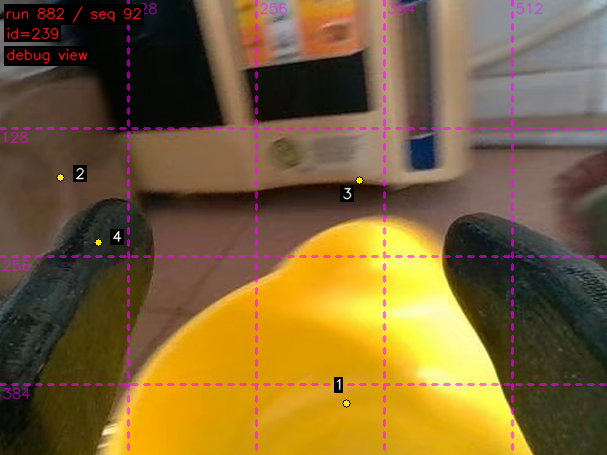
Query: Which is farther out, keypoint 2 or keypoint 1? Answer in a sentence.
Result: The farther one is keypoint 2.
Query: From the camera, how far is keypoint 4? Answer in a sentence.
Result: Keypoint 4 sits about 7.9 cm away.
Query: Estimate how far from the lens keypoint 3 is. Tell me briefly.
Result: Around 29.0 cm.
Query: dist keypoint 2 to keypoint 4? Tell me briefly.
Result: Roughly 21.2 cm.
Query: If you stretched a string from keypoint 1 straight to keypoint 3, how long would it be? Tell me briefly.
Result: About 16.0 cm apart.
